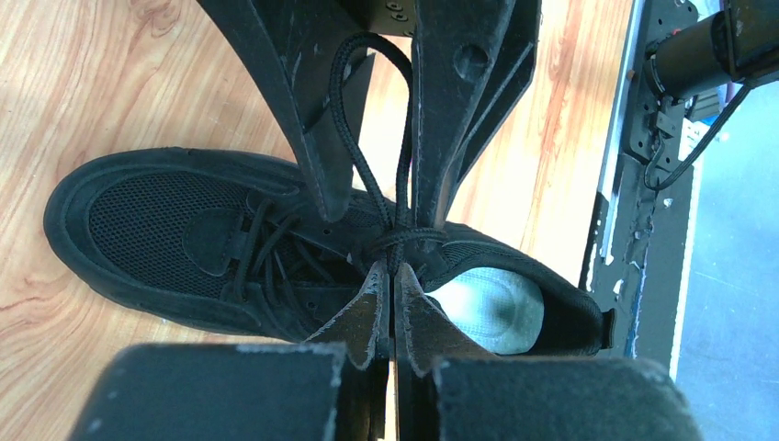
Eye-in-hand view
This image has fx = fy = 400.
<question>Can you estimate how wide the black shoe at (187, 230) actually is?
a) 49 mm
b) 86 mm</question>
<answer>b)</answer>
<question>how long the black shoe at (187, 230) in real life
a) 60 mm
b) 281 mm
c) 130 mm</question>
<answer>c)</answer>
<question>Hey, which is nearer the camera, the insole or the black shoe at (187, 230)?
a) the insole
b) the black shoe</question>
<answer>b)</answer>
